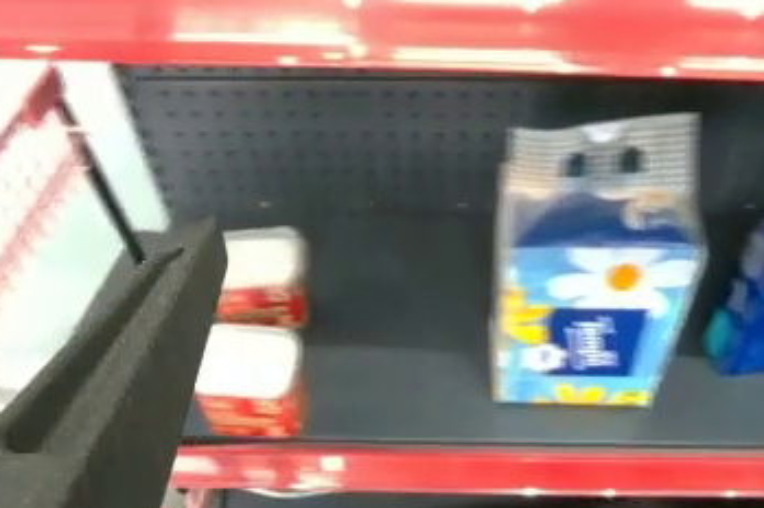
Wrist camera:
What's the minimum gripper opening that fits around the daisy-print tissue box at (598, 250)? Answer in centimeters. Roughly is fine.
15
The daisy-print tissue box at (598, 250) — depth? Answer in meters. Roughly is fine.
0.52
